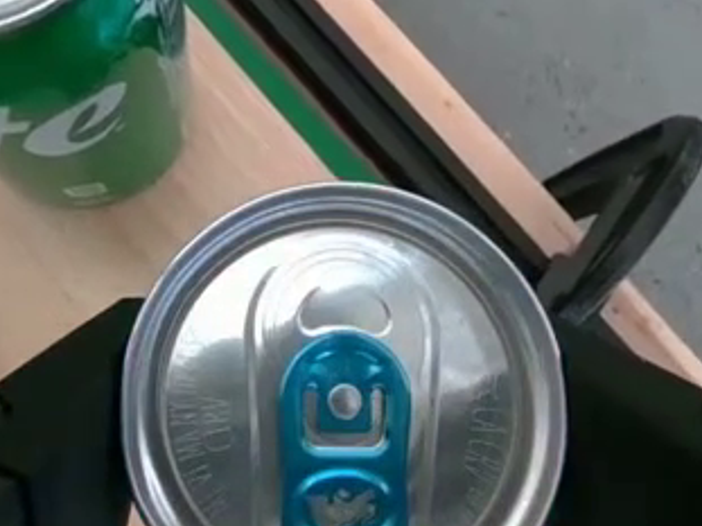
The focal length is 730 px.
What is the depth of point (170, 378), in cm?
8.0
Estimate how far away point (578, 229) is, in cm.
27.1
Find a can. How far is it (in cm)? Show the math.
Position in the image: (346, 380)
Edge pixels: (123, 395), (563, 395)
Apparent size = 563 - 123 = 440 px
Real size ≈ 4.7 cm
Depth = focal length * real size / apparent size = 730 * 4.7 / 440 = 7.8 cm
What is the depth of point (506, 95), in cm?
114.6
